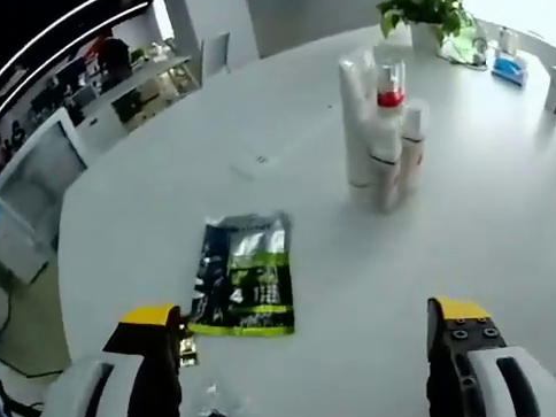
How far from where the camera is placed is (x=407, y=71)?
54.8 cm

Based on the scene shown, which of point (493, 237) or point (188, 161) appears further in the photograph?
point (188, 161)

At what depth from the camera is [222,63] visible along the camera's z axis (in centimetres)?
151.6

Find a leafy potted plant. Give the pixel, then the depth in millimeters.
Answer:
(426, 7), 527 millimeters

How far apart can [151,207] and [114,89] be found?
2791mm

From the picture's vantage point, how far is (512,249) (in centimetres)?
18.4

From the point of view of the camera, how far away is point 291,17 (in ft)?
7.670

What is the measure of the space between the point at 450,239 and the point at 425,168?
0.407ft

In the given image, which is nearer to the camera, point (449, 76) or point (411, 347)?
point (411, 347)

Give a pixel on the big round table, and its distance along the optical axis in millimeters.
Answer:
[486,226], 217 millimeters

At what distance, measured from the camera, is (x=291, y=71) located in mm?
691

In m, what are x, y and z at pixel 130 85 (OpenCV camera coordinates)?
(-1.438, -1.107, 1.780)

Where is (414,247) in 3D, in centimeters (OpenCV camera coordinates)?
(14.8, 4.5, 23.6)

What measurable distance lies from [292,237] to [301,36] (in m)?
3.078

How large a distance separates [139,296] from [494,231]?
0.466 m

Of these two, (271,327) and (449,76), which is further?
(449,76)

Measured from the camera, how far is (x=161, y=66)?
1.976m

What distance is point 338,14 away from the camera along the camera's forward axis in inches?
77.28

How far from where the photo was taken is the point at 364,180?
0.250m
